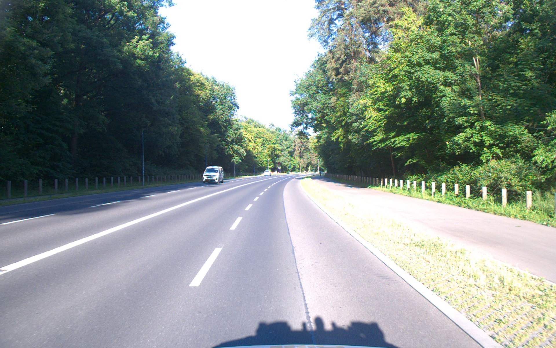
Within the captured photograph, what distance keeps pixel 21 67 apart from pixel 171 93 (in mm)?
24431

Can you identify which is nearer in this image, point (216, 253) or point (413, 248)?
point (216, 253)

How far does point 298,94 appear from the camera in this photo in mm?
59706

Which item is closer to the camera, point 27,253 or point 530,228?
point 27,253

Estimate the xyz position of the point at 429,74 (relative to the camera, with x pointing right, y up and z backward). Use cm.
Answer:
(764, 478, -2431)

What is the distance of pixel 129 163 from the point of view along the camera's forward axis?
162ft

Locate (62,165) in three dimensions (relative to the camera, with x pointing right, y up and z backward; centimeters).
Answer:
(-1560, 37, -3322)

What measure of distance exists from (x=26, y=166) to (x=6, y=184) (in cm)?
164

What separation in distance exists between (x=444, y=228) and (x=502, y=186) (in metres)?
7.19

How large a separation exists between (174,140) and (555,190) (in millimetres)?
50151

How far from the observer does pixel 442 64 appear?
82.2 feet

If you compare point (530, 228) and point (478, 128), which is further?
point (478, 128)

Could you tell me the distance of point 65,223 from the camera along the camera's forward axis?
1254 cm

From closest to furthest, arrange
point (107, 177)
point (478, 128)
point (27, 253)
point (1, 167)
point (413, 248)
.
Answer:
point (27, 253) → point (413, 248) → point (478, 128) → point (1, 167) → point (107, 177)

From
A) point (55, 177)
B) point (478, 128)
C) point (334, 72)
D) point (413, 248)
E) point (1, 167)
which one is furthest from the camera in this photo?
point (334, 72)

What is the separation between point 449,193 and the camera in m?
23.6

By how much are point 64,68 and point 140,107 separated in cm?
1045

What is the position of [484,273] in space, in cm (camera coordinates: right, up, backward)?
(296, -143, -687)

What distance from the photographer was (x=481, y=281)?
254 inches

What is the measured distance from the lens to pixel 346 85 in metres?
48.8

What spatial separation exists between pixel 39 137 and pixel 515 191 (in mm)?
29953

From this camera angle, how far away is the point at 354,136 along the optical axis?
158ft

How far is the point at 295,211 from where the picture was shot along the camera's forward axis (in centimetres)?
1725
